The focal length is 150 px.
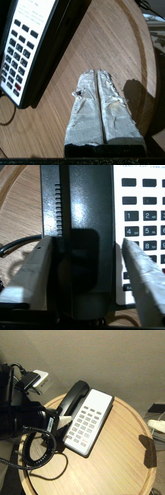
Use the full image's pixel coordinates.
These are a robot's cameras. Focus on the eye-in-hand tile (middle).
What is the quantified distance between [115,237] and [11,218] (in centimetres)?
11.8

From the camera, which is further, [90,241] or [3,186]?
[3,186]

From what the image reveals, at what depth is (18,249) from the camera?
0.168 m

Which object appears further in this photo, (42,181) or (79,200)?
(42,181)

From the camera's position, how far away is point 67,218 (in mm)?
89

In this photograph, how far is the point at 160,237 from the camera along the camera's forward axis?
16.1cm

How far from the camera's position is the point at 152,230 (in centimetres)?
15.9

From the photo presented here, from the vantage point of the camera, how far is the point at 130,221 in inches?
6.07

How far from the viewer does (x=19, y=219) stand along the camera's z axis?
16.9cm

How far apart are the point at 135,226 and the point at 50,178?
0.096m

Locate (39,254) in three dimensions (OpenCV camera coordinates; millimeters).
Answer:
(-24, 4, 82)

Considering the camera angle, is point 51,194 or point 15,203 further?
point 15,203

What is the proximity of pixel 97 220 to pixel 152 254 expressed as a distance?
0.321 ft

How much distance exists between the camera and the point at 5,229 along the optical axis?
165 mm

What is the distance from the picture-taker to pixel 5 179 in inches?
6.48

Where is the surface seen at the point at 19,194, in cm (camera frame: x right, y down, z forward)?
(-7.3, -6.2, 16.9)

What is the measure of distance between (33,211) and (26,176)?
41 millimetres
